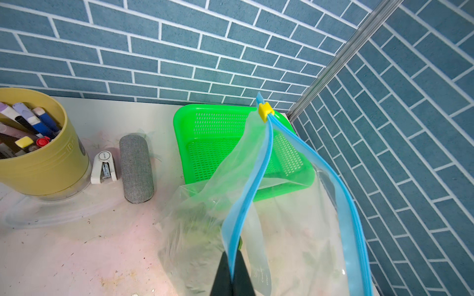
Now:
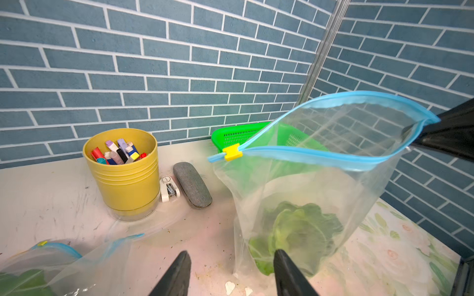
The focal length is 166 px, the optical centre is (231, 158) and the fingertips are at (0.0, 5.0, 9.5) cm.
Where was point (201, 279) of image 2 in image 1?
[106, 286]
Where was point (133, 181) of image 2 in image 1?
[30, 174]
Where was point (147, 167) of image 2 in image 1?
[51, 157]
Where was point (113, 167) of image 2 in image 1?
out of view
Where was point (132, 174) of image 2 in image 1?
[25, 168]
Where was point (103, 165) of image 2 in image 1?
out of view
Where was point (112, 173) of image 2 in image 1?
out of view
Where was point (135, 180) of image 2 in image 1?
[34, 172]
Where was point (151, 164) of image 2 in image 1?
[59, 152]
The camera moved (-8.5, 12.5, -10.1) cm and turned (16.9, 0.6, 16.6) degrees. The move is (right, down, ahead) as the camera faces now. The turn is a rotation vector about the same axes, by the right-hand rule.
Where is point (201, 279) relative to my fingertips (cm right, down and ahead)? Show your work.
Same point in image 1: (106, 286)
Lens distortion: small
Without the rotation = (106, 286) rotated by (-16.9, -0.6, -16.6) degrees = (119, 445)
Shift in y = 445 - 279 = 166 px
Pixels from centre = 445 - 158 = 287 px
Depth = (focal length * move down - pixels from centre * move ahead) / shift = (166 * 12.5 - 287 * (-10.1)) / 166 = (2075 - (-2898.7)) / 166 = 4973.7 / 166 = 30.0 cm
Right of the camera ~ -5.5 cm
Down from the camera ~ 20.3 cm
From the fingertips = (right, down, depth) - fingertips = (-5.5, 20.3, 30.0) - (0.0, 5.0, 9.5) = (-5.5, 15.3, 20.5) cm
Between the fingers? no
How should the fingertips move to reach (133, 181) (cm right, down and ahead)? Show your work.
Same point in image 1: (30, 174)
Lens distortion: small
Without the rotation = (30, 174) rotated by (-16.9, -0.6, -16.6) degrees = (20, 295)
Shift in y = 295 - 181 = 114 px
Pixels from centre = 295 - 158 = 137 px
Depth = (focal length * move down - pixels from centre * move ahead) / shift = (166 * 12.5 - 137 * (-10.1)) / 114 = (2075 - (-1383.7)) / 114 = 3458.7 / 114 = 30.3 cm
Right of the camera ~ -17.9 cm
Down from the camera ~ 4.0 cm
From the fingertips = (right, down, depth) - fingertips = (-17.9, 4.0, 30.3) - (0.0, 5.0, 9.5) = (-17.9, -1.0, 20.8) cm
Between the fingers? no
